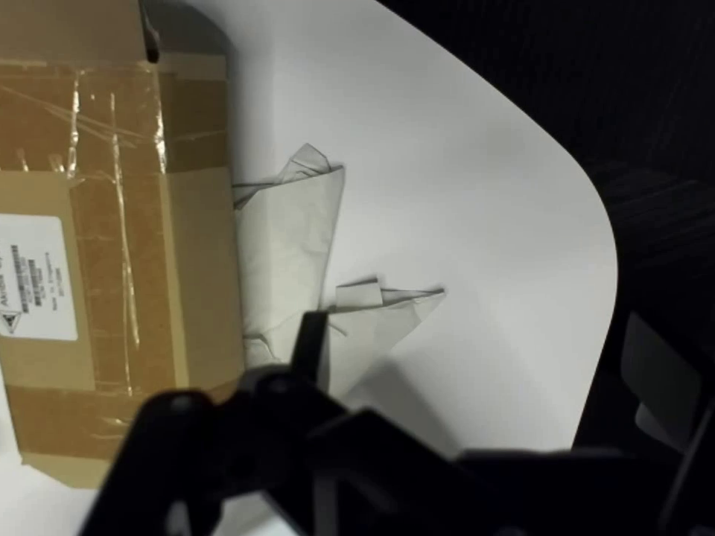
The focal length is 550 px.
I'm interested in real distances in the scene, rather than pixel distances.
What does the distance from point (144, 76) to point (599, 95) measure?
1.082m

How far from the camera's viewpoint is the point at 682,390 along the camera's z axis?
12.8 cm

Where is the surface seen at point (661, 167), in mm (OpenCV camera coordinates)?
(668, -221, 1183)

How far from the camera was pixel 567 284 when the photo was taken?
40.2 cm

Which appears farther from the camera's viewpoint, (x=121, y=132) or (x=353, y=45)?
(x=353, y=45)

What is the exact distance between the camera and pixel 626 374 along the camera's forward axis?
157mm

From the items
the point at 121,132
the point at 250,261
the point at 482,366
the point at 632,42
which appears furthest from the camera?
the point at 632,42

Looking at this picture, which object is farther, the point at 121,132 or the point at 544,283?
the point at 544,283

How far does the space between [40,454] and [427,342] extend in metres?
0.269

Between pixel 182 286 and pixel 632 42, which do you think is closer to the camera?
pixel 182 286

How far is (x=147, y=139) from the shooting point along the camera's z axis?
28.4 centimetres

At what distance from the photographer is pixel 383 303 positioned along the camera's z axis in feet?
1.301

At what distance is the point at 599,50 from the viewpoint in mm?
1100

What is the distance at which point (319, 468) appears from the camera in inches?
3.69

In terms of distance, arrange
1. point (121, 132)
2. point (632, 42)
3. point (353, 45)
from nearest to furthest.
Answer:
1. point (121, 132)
2. point (353, 45)
3. point (632, 42)

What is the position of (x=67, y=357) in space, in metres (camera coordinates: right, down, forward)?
(-0.173, 0.054, 0.331)

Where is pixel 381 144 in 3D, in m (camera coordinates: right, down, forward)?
(0.016, -0.082, 0.360)

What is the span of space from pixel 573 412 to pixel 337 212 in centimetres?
25.5

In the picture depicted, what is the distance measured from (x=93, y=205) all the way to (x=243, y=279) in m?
0.108

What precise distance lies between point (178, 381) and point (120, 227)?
9.6cm

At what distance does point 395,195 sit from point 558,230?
0.398ft

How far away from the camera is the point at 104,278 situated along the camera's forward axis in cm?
31.2

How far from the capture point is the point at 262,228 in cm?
36.5
